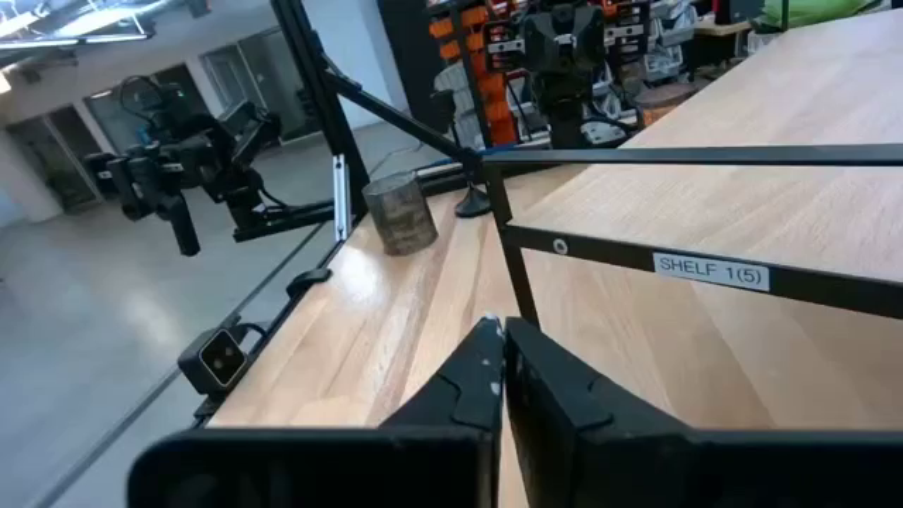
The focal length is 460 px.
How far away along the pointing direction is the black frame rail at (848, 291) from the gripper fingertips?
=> ~1.7 cm.
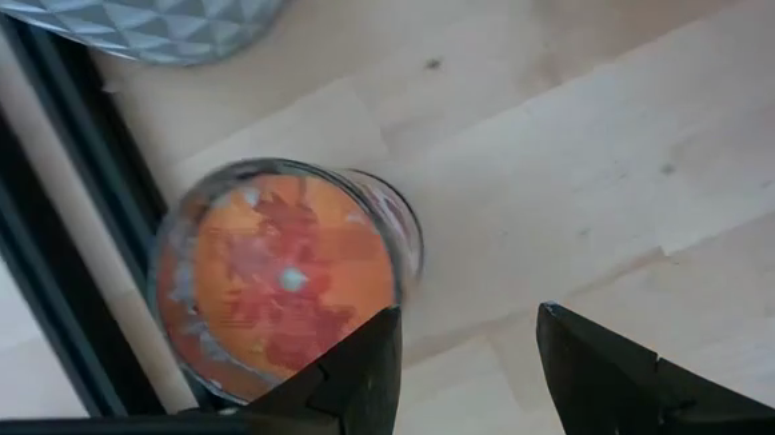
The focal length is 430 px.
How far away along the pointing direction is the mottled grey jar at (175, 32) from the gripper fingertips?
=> ~10.2 cm.
